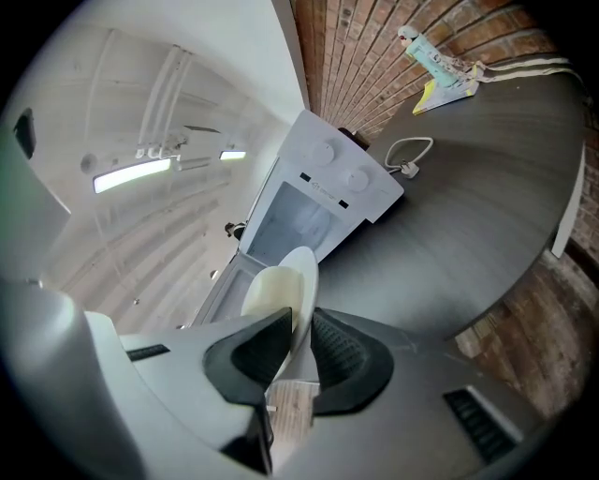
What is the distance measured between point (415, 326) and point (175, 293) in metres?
6.604

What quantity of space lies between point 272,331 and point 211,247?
20.391ft

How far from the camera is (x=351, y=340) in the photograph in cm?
6.2

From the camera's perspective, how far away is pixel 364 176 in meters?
0.223

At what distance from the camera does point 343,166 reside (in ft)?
0.755

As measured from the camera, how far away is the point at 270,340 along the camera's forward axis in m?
0.077

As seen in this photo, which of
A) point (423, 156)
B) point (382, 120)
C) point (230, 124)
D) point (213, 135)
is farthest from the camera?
point (230, 124)

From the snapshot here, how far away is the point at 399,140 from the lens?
0.372m

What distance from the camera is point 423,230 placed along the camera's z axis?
0.599ft

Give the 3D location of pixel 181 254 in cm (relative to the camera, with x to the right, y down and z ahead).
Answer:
(-421.1, 54.2, 404.1)

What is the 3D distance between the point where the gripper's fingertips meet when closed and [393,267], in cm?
18.5

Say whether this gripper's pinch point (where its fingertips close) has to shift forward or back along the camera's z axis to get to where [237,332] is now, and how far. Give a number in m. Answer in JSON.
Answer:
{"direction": "back", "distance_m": 0.045}

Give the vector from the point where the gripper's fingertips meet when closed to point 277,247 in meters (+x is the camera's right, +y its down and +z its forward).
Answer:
(-0.090, -0.017, 0.451)

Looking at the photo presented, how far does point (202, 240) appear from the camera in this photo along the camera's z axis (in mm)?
4918

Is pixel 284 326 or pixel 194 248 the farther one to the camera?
pixel 194 248

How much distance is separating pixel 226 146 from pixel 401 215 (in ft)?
13.745

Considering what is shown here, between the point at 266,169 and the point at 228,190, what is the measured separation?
168.5 cm

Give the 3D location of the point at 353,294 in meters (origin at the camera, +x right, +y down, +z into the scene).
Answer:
(0.100, 0.108, 0.254)

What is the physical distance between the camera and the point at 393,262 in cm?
21.0

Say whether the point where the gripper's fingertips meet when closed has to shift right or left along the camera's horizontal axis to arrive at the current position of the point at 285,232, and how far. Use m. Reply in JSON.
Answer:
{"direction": "left", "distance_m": 0.066}

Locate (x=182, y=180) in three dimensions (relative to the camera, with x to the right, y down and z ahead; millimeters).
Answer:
(-2849, -1394, 2627)

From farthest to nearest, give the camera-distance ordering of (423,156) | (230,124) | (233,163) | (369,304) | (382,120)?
(233,163) > (230,124) > (382,120) > (423,156) > (369,304)

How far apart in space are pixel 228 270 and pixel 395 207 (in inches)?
18.58

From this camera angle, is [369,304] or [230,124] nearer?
[369,304]

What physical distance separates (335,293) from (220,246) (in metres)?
5.855

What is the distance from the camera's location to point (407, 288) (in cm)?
16.4
